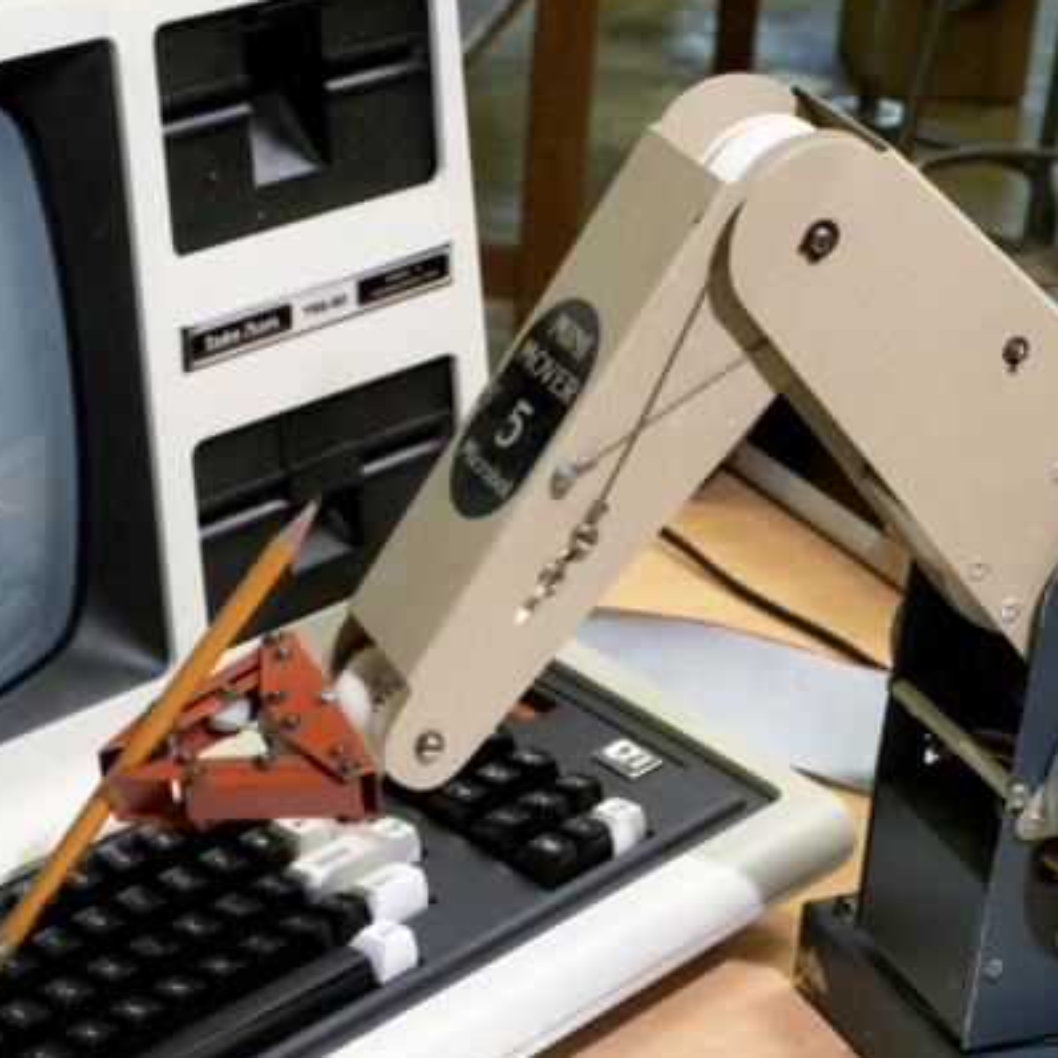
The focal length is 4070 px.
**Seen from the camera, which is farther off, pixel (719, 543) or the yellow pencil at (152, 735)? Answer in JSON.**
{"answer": "pixel (719, 543)"}

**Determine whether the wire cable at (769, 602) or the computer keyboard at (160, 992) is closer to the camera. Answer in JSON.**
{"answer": "computer keyboard"}

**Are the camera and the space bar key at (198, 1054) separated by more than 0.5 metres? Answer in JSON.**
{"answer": true}

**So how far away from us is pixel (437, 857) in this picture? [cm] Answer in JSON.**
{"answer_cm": 115.0}

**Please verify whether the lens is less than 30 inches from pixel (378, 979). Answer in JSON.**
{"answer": false}

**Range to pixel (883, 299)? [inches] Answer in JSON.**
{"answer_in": 39.7}

